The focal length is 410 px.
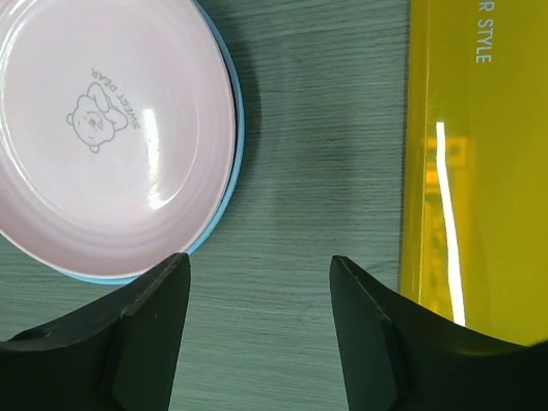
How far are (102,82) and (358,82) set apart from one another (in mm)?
152

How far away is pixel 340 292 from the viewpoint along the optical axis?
0.13 metres

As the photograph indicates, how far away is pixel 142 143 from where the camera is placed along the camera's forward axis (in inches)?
9.83

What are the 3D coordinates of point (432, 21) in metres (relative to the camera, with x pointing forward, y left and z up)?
(0.193, -0.075, 0.087)

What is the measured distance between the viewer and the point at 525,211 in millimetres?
200

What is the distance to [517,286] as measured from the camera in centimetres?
20.7

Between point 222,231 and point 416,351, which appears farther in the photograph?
point 222,231

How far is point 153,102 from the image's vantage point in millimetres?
241

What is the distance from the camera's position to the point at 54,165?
0.26 metres

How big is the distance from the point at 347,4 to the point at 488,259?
0.15m

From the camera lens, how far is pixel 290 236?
25.2 cm

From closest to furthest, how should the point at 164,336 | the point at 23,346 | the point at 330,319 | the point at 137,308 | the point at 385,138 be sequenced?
the point at 23,346 → the point at 137,308 → the point at 164,336 → the point at 385,138 → the point at 330,319

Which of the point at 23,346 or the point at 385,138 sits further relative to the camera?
the point at 385,138

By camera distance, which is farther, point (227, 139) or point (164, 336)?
point (227, 139)

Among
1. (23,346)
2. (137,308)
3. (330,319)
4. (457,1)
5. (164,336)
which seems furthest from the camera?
(330,319)

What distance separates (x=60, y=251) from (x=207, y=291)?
101 mm

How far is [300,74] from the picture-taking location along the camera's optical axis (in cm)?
23.3

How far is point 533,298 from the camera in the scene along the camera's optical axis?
206 mm

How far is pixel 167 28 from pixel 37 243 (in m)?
0.16

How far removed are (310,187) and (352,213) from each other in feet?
0.09

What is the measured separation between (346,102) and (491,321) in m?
0.14

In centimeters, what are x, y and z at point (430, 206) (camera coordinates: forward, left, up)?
(21.2, -8.1, 0.0)

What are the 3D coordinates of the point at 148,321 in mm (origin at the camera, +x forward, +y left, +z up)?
(98, 31, -28)
